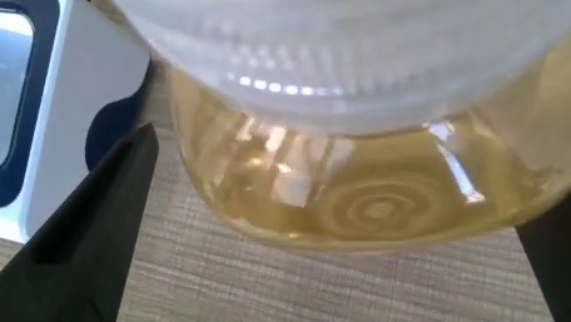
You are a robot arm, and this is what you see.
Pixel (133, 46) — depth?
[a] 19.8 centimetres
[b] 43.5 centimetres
a
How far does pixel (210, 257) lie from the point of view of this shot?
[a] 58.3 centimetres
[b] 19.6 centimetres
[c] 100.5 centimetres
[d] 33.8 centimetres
b
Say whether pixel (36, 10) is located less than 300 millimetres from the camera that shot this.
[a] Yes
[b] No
a
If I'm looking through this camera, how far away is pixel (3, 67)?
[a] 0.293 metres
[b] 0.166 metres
b
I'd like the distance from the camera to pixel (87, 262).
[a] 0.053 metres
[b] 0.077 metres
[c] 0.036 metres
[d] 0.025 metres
b
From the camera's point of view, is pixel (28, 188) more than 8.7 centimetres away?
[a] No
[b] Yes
b
